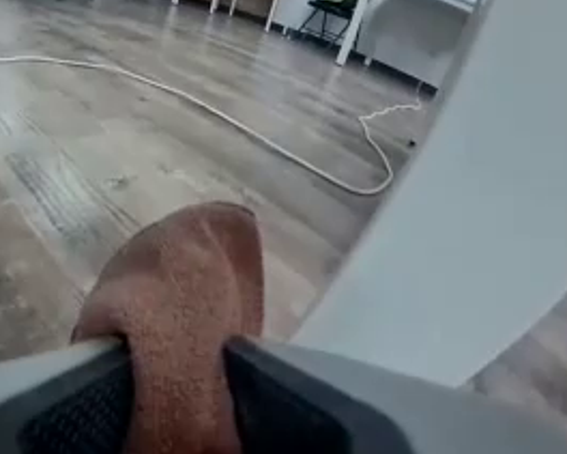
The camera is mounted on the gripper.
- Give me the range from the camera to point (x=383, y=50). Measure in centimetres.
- 287.5 cm
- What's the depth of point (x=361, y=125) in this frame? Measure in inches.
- 40.3 in
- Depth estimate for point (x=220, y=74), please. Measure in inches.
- 37.3 in
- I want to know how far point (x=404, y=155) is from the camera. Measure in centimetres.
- 94.2 cm
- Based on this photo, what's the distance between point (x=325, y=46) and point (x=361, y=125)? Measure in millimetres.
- 2549 mm
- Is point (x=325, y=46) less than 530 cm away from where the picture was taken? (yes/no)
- yes
